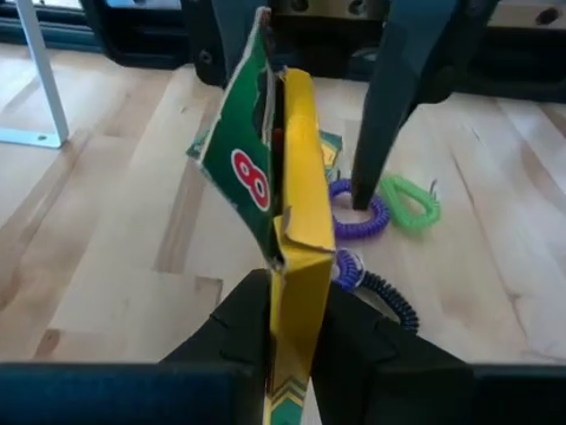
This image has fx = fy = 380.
Question: How much more distant than the point at x=547, y=69 is the point at x=164, y=213?
a) 7 inches
b) 4 inches
c) 12 inches
d) 20 inches
Answer: b)

Question: The point at x=390, y=98 and the point at x=341, y=105: which of them is farther from the lens?
a) the point at x=390, y=98
b) the point at x=341, y=105
Answer: b)

Question: Say the depth of the point at x=353, y=266.
a) 9 inches
b) 5 inches
Answer: a)

